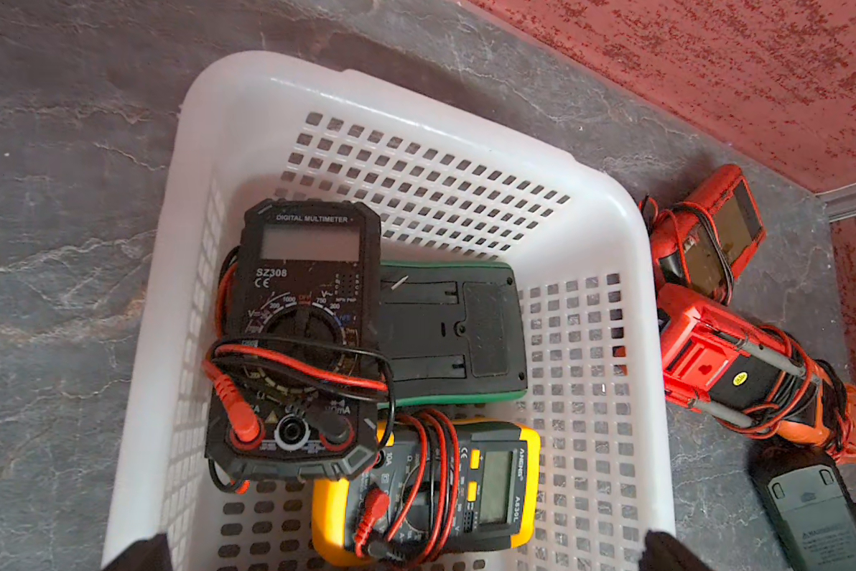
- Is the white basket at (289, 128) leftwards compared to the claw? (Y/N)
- Y
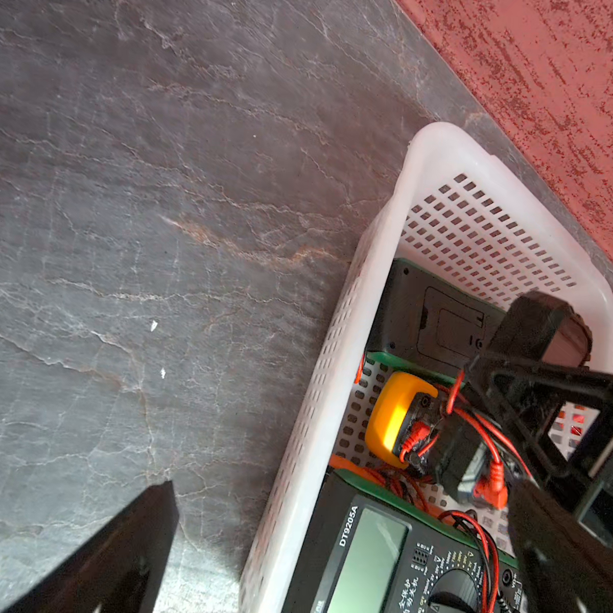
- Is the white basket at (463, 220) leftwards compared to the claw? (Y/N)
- N
